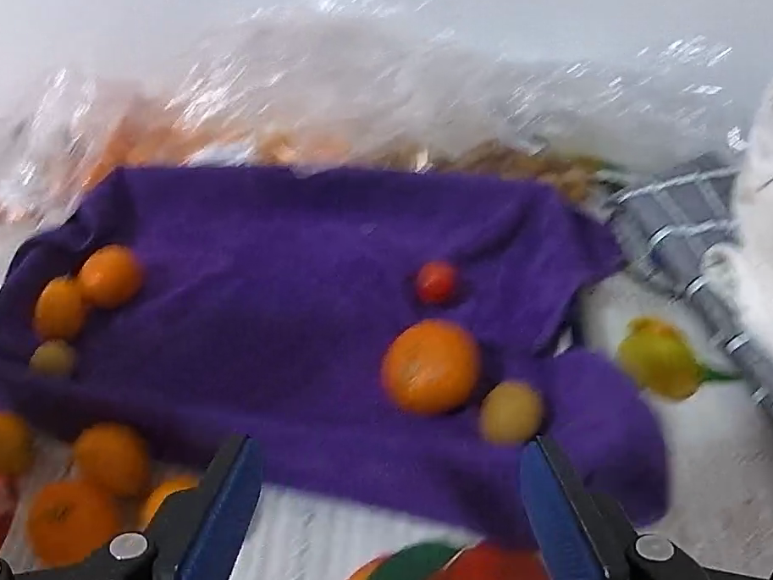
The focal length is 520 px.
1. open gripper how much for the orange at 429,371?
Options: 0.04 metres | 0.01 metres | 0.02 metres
0.04 metres
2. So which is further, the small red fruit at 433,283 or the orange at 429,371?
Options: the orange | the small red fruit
the small red fruit
